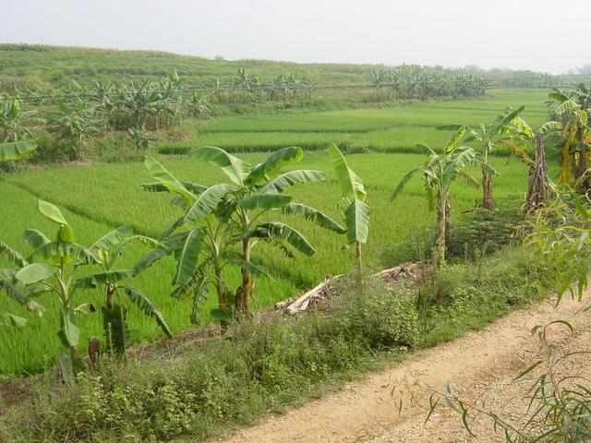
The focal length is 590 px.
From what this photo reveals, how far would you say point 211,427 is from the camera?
383 cm

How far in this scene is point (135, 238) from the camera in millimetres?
4797

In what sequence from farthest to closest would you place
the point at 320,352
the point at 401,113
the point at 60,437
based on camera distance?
the point at 401,113 > the point at 320,352 > the point at 60,437

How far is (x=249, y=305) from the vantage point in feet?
18.1

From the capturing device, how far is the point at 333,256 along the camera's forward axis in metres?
7.84

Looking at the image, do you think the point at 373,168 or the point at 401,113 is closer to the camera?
the point at 373,168

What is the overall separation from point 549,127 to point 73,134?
13.5 metres

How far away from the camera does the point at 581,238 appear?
211 centimetres

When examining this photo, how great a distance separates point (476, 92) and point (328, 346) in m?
42.4

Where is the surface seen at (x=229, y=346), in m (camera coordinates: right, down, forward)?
(-0.50, 0.96, 4.50)

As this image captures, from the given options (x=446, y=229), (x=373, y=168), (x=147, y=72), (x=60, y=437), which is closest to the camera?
(x=60, y=437)

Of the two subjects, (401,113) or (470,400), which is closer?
(470,400)

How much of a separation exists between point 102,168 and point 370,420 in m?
14.2

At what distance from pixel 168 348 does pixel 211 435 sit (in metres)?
1.76

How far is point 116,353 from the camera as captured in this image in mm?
4934

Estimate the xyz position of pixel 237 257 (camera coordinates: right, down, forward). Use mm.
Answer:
(-543, 343, 5539)

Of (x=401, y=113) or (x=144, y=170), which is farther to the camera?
(x=401, y=113)

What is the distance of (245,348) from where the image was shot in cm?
455

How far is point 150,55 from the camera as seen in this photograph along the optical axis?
184ft

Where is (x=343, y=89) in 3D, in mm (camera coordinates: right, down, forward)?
(3369, -9144, 40938)

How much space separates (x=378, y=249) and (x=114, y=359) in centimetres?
436

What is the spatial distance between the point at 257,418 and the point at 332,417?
1.67ft

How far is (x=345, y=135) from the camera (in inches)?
825
